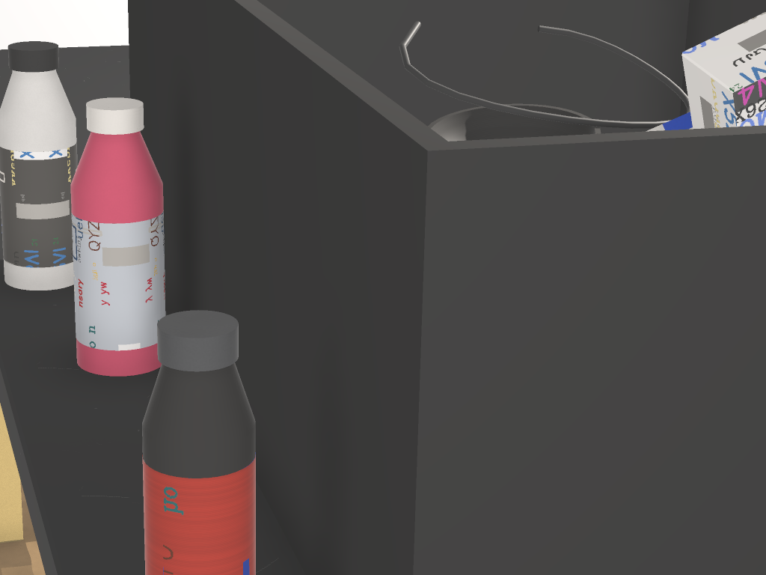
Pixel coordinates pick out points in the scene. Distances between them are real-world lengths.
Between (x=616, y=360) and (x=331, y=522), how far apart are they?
0.160m

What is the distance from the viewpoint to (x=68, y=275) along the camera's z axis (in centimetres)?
105.9

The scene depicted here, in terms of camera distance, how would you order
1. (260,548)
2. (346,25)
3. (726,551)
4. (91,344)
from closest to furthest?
(726,551)
(260,548)
(91,344)
(346,25)

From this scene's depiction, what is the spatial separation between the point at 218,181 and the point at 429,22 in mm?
338

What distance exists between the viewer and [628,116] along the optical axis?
119.8 centimetres

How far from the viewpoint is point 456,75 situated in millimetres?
1150

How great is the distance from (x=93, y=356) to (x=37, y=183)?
15.7 centimetres

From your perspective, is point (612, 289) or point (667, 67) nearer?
point (612, 289)

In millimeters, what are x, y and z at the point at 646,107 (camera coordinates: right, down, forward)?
(186, -127, 1200)

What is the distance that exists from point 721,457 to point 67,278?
56.9 centimetres

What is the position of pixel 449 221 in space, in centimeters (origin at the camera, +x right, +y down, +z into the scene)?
(2.1, -2.1, 53.0)

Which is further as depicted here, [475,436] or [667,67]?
[667,67]

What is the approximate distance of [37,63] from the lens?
1.016 metres

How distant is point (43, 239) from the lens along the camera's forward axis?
1.042 meters

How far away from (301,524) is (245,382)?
4.33 inches

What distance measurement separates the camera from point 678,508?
591 millimetres

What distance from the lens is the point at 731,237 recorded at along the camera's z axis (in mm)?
562

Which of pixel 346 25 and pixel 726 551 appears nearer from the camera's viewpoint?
pixel 726 551

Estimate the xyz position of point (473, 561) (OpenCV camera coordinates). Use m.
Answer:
(0.030, 0.092, 0.573)

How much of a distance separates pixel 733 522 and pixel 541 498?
0.249ft

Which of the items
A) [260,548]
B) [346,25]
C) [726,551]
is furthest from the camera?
[346,25]

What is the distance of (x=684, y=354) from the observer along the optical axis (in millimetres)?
571

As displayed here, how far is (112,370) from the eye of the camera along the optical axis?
3.024 ft
